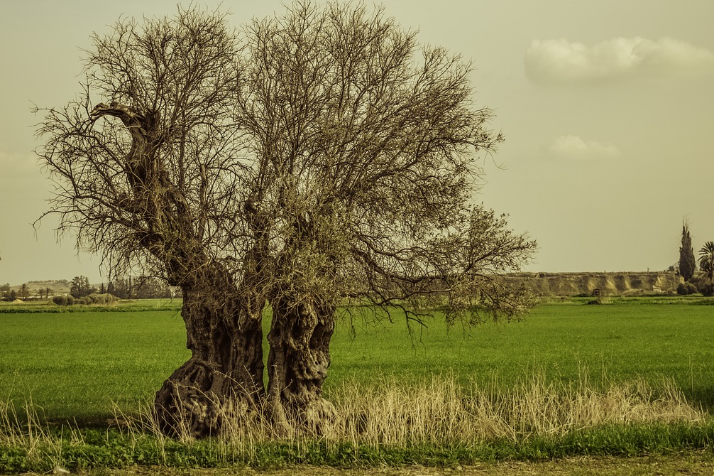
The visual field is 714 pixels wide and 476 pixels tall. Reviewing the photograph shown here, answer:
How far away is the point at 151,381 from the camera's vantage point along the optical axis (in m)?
27.2

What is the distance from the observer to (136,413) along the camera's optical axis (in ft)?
58.8

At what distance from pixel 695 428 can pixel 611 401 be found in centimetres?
277

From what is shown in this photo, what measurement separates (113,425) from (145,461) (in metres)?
4.89

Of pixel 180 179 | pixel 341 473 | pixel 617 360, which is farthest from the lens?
pixel 617 360

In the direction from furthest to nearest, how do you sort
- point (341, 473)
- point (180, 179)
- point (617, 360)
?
1. point (617, 360)
2. point (180, 179)
3. point (341, 473)

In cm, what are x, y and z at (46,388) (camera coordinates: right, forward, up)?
(-1061, 2555, -512)

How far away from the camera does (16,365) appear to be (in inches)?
1351

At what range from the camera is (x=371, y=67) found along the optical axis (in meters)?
15.7

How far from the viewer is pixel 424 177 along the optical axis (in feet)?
51.3

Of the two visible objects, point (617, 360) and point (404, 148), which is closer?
point (404, 148)

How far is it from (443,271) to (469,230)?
982 mm

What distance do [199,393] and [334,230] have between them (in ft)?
15.7

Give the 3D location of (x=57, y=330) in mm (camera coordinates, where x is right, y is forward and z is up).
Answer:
(-23726, 59096, -7324)

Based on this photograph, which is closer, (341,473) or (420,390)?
(341,473)

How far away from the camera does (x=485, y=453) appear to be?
13214mm

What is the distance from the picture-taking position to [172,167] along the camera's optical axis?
1519 centimetres

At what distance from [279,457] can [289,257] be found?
11.3ft

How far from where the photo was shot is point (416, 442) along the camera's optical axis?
1374 centimetres

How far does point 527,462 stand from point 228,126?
8532mm

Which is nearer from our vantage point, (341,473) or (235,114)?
(341,473)

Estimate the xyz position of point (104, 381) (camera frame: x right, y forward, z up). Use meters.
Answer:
(-9.22, 27.40, -5.22)

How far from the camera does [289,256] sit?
44.7ft
